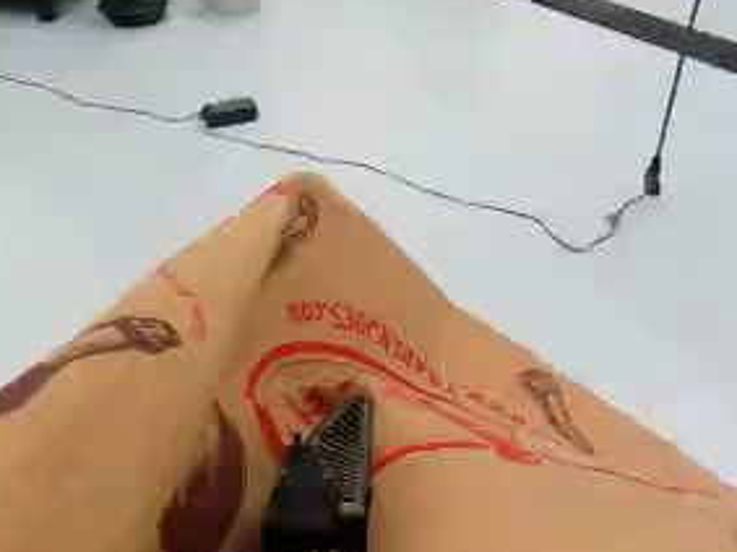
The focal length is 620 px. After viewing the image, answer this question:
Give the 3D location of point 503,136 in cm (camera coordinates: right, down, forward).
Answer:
(45.2, -46.5, 212.1)

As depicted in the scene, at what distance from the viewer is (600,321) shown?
1.427 meters

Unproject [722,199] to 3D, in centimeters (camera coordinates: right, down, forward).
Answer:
(101.8, -22.0, 180.3)

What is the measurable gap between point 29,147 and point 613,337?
198.1 cm

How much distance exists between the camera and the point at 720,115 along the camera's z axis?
219.4 cm

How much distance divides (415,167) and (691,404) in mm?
1083

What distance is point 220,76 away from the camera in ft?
8.497

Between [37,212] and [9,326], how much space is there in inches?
20.26

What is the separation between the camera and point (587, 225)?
5.650 ft

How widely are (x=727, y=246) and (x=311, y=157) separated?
4.073ft

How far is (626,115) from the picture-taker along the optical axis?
7.254ft

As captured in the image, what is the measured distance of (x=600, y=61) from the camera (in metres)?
2.593

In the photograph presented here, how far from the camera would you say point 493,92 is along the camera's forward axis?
239.3 centimetres

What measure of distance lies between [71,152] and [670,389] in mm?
1963

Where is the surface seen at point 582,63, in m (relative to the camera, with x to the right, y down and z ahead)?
(0.861, -0.855, 2.578)

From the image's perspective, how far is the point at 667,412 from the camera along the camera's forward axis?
1218mm

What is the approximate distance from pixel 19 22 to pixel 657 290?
127.69 inches

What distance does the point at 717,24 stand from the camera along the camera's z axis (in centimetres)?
289.9
